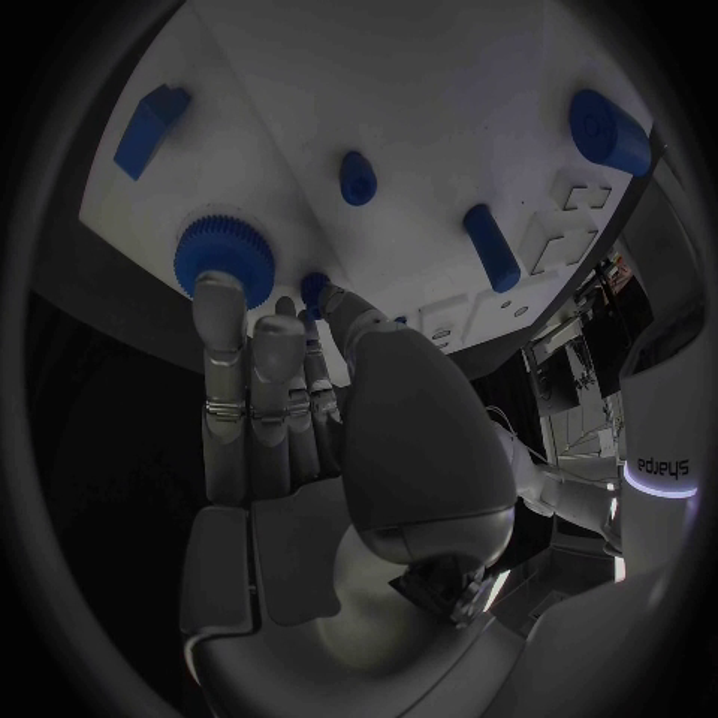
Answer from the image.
Question: How far away from the viewer does the blue gear at pixel (226, 255) sit? Round it. Say it as you would aloud.
Answer: nine centimetres

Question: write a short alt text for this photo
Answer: a robot hand reaches toward blue plastic parts on a white surface.

Question: nearer the camera? the spot at pixel (281, 229) or the spot at pixel (389, 165)
Answer: the spot at pixel (389, 165)

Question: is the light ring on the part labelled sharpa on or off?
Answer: it's on

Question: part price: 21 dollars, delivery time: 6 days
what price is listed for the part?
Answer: the part is listed at 21 dollars.

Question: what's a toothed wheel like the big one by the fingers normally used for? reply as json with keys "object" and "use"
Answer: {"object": "gear", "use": "passing rotation from one part of a machine to another"}

